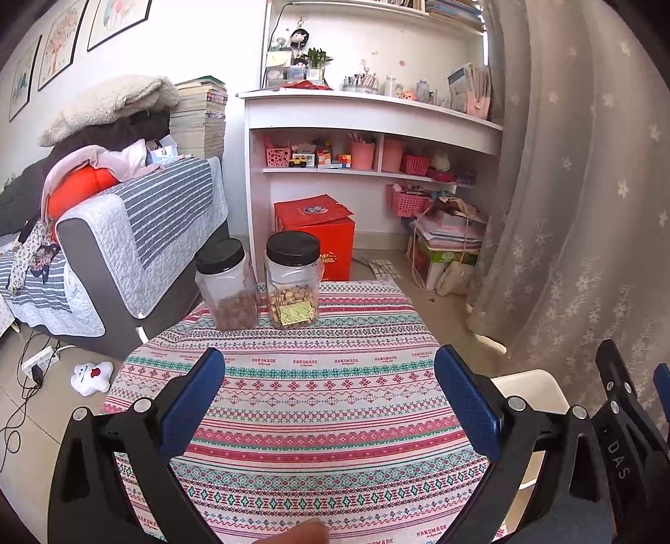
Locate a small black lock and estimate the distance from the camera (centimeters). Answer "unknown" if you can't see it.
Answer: unknown
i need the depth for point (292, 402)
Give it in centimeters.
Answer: about 35.6 cm
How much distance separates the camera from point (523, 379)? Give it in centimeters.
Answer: about 39.3 cm
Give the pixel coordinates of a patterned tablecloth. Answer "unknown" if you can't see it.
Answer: (317, 403)
